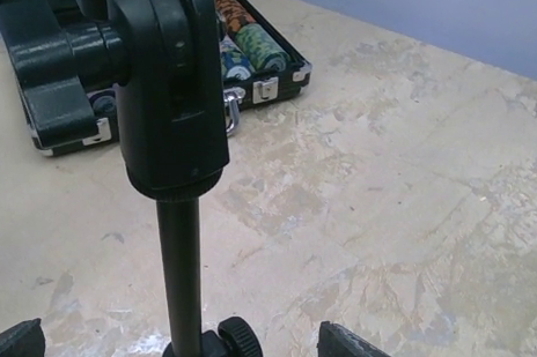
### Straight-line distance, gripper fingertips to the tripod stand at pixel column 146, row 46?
Roughly 8.7 centimetres.

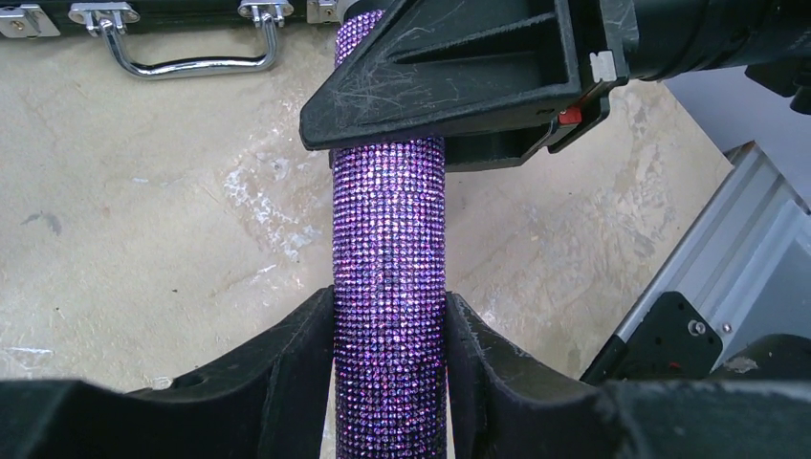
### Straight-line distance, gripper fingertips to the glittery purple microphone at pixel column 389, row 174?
Roughly 4.5 centimetres.

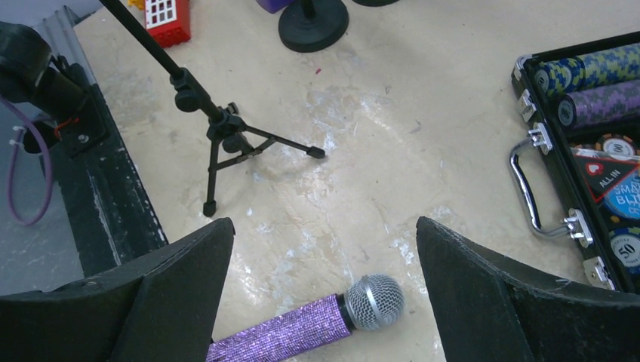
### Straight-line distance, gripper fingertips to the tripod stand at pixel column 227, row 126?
Roughly 24.2 centimetres.

